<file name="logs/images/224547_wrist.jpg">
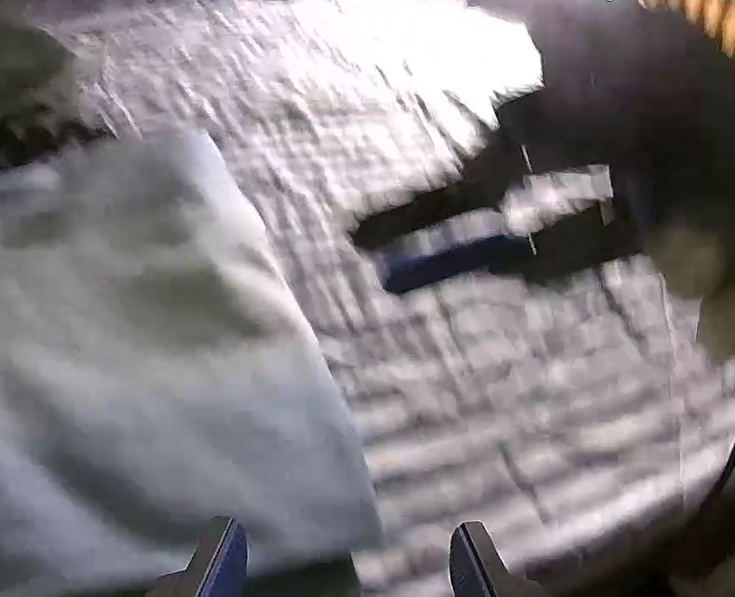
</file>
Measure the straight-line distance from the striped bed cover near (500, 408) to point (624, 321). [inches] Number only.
5.5
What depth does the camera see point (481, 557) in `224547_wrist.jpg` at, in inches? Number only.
3.9
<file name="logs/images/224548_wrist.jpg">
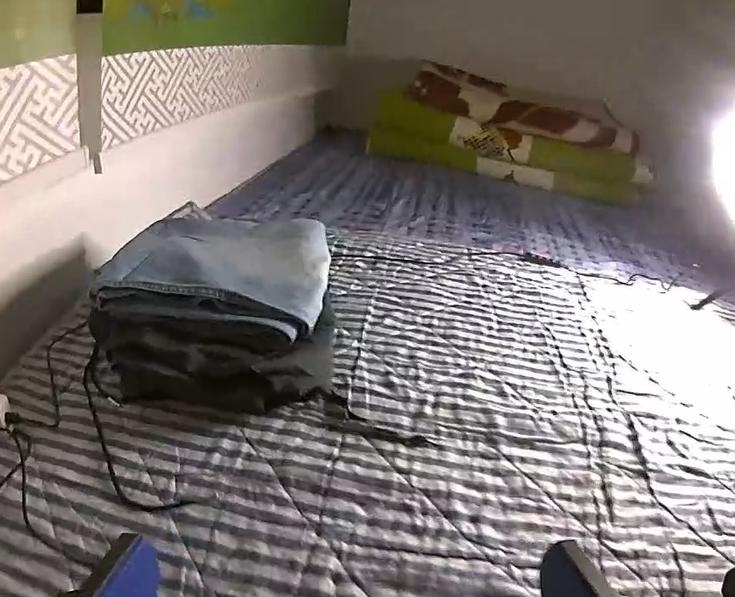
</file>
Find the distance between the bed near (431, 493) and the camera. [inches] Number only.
20.5
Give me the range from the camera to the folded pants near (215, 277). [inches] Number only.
24.7
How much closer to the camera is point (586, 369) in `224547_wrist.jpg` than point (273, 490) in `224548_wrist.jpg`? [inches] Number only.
7.4
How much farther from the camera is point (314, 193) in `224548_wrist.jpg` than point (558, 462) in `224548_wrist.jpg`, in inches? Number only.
32.4
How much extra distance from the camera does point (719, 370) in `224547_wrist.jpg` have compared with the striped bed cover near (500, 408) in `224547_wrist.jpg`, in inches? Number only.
1.8
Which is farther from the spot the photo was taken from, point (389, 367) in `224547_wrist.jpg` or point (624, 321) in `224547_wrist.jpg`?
point (624, 321) in `224547_wrist.jpg`
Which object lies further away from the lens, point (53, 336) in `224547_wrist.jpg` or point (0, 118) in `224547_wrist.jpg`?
point (0, 118) in `224547_wrist.jpg`
